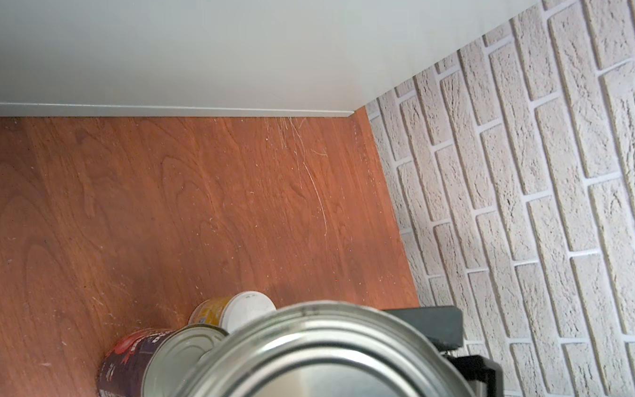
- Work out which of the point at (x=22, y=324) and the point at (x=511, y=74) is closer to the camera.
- The point at (x=22, y=324).
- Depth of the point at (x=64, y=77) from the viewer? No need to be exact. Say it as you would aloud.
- Twenty-five centimetres.
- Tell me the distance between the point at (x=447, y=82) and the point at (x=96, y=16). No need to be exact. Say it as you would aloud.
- Sixty-one centimetres.
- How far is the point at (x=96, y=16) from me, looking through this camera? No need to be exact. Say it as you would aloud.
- Twenty-one centimetres.
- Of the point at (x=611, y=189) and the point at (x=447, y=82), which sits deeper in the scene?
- The point at (x=447, y=82).
